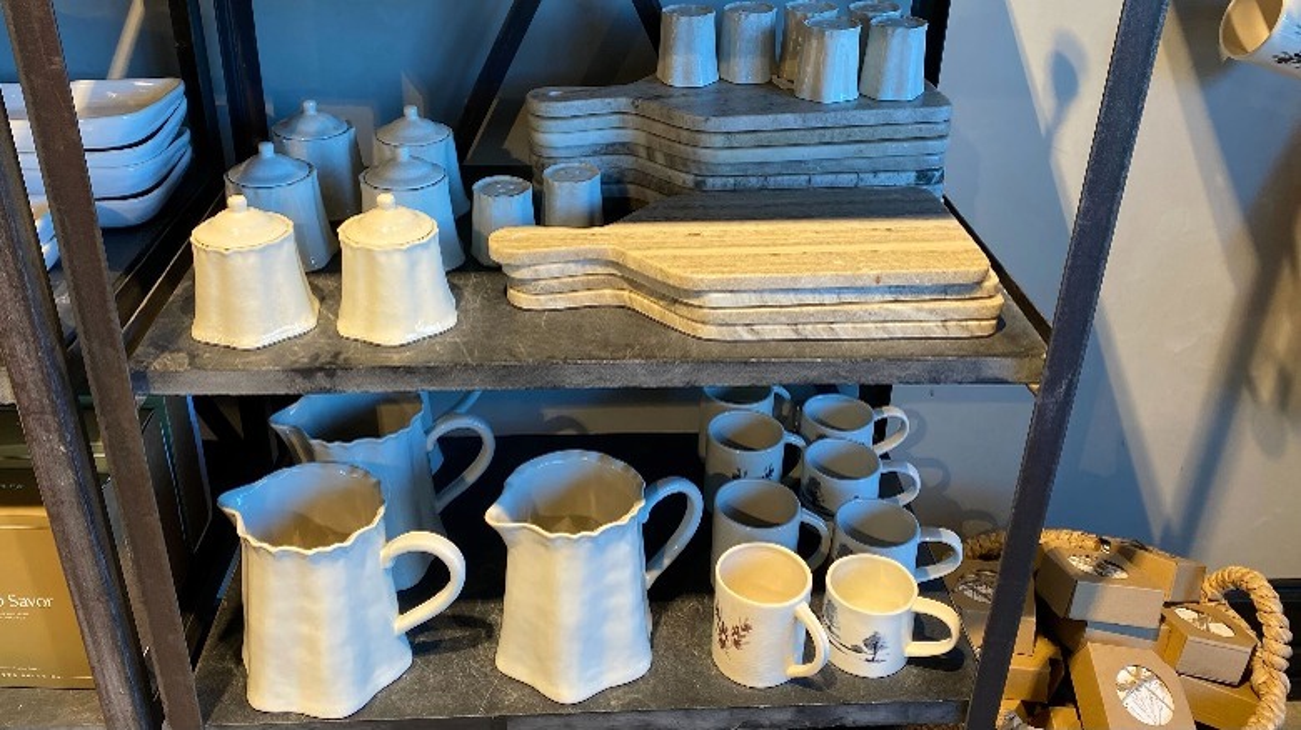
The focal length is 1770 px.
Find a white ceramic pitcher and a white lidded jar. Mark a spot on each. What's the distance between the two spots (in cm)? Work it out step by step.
White ceramic pitcher: at (579, 572), depth ~ 145.7 cm
White lidded jar: at (392, 277), depth ~ 136.7 cm
Difference in the image plane ~ 27.8 cm
Depth difference = 145.7 - 136.7 = 9.0 cm
Straight-line distance = sqrt(difference in the image plane**2 + depth difference**2) = sqrt(27.8**2 + 9.0**2) = 29.2 cm
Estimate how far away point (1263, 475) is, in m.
2.08
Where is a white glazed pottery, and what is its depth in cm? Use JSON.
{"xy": [324, 590], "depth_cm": 143.8}
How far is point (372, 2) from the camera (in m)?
1.67
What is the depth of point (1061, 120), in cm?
181.6
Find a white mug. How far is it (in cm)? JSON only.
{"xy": [764, 617], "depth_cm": 147.6}
